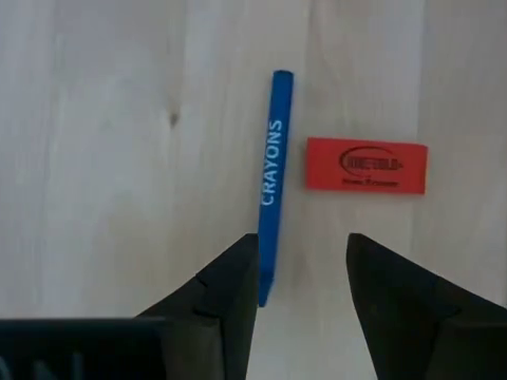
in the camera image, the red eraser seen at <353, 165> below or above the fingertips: above
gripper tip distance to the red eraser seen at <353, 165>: 4.2 cm
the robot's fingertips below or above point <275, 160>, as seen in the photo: below
